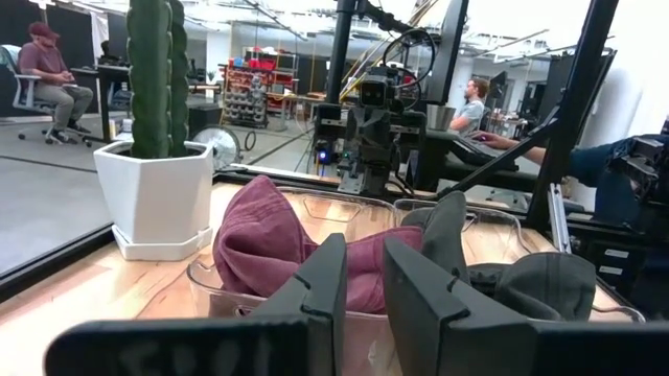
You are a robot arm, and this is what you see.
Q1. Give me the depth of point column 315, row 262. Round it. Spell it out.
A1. Eight centimetres

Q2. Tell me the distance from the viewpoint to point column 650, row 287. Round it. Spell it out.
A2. Eighty-three centimetres

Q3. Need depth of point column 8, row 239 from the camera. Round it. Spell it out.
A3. Two hundred five centimetres

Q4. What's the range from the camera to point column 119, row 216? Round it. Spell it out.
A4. Forty-six centimetres

